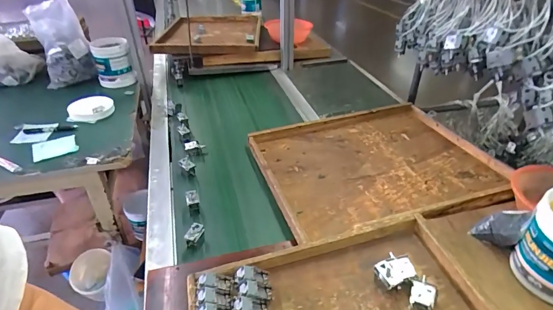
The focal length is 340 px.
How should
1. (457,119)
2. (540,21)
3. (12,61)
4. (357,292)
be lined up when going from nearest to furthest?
(357,292)
(540,21)
(12,61)
(457,119)

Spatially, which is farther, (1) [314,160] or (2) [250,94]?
(2) [250,94]

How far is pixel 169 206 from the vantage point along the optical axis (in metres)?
0.73

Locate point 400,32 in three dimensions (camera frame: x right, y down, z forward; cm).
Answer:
(34.9, -34.6, 97.0)

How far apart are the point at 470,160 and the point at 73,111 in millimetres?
1006

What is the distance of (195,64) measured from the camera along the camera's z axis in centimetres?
118.4

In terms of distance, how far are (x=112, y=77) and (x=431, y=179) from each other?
3.138 ft

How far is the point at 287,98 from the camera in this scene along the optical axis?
42.90 inches

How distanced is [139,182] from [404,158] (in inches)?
41.18

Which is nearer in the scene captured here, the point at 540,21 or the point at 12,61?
the point at 540,21

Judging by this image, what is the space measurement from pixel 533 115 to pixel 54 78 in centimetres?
123.9

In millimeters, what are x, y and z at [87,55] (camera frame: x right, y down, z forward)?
(-573, -300, 1033)

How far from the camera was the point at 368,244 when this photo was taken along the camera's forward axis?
22.84 inches

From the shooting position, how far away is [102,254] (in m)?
1.01

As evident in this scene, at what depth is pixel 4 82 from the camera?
3.423 ft

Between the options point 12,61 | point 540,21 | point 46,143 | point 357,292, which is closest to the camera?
point 357,292

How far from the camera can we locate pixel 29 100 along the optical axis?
1046 mm

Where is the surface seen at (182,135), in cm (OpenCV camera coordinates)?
(-24.2, -5.0, 88.2)

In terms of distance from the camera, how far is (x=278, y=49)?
1228 millimetres

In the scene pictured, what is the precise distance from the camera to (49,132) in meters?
0.86

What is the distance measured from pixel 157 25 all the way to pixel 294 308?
2.10 m

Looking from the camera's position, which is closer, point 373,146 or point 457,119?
point 373,146

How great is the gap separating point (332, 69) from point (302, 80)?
135 millimetres
